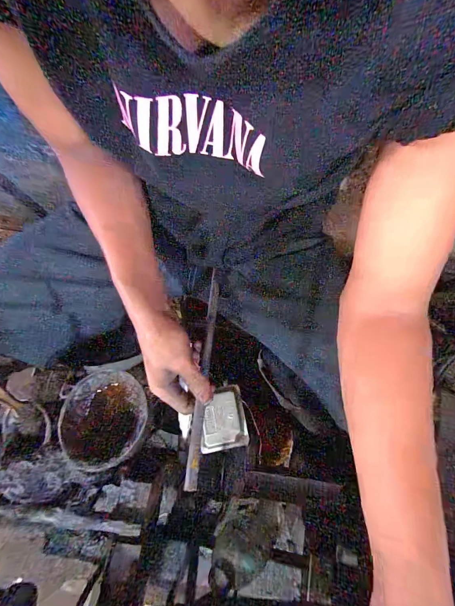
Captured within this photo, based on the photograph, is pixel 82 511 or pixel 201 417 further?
pixel 82 511

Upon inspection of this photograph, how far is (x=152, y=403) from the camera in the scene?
1.406ft

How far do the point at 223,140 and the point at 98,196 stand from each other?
169 millimetres

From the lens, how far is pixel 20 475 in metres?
0.384

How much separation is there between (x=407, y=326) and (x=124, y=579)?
412mm

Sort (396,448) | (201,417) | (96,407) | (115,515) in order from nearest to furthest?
(396,448), (201,417), (115,515), (96,407)

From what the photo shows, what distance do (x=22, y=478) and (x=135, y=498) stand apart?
148 mm

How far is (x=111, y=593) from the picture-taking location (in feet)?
1.087

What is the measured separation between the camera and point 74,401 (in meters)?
0.422

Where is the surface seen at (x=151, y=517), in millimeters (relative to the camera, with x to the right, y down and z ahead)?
(-95, 268, 374)

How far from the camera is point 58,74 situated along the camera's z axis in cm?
22.7

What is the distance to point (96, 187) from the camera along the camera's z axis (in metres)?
0.357

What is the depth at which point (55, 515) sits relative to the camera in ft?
1.217

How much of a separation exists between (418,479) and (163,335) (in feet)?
0.842

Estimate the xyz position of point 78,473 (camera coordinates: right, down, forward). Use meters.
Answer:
(-0.194, 0.223, 0.392)

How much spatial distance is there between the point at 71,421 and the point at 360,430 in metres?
0.367

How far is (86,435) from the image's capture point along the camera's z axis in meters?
0.408

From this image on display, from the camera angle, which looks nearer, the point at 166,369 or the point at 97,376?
the point at 166,369

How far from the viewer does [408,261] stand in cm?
25.6

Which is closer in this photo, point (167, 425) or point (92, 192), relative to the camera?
point (92, 192)

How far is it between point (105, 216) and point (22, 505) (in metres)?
0.371

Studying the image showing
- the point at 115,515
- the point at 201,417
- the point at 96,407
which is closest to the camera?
the point at 201,417

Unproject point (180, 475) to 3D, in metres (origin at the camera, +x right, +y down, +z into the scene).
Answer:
(-0.064, 0.233, 0.405)
